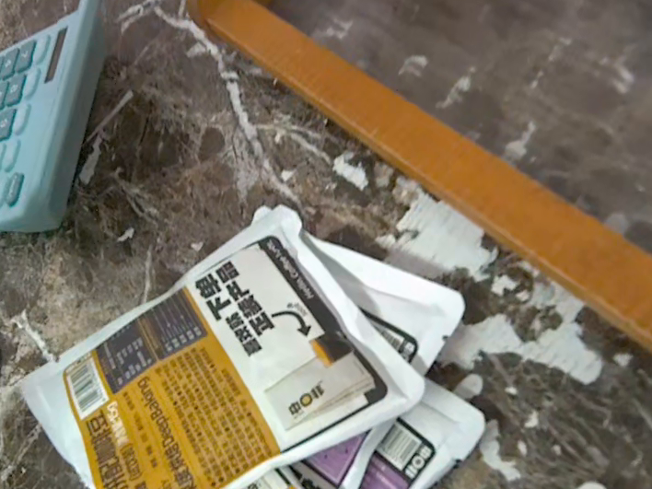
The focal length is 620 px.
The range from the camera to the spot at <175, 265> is 12 in.
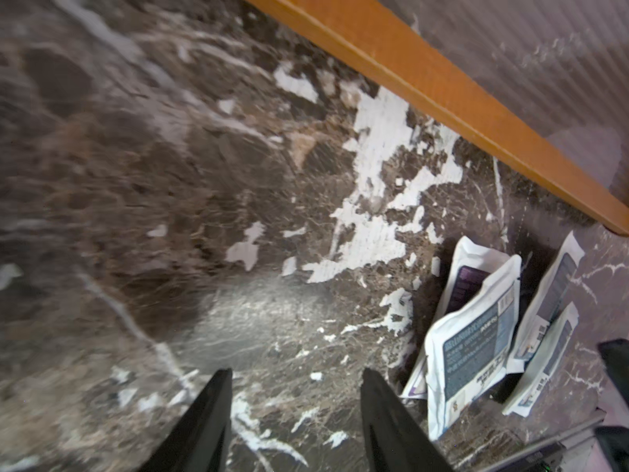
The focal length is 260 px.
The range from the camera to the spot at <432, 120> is 6 in.
